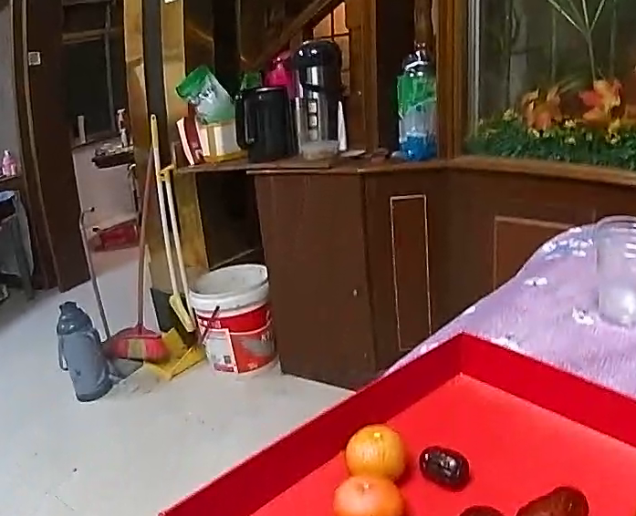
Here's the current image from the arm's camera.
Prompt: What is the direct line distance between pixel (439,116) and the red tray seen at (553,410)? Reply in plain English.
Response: Straight line: 4.3 feet.

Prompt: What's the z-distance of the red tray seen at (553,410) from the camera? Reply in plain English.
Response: Maybe 1.1 feet.

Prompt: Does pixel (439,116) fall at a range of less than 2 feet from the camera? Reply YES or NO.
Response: NO

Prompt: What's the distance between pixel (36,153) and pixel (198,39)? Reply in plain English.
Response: Somewhere around 5.9 feet.

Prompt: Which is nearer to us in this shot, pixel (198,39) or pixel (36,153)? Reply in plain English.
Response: Should be pixel (198,39).

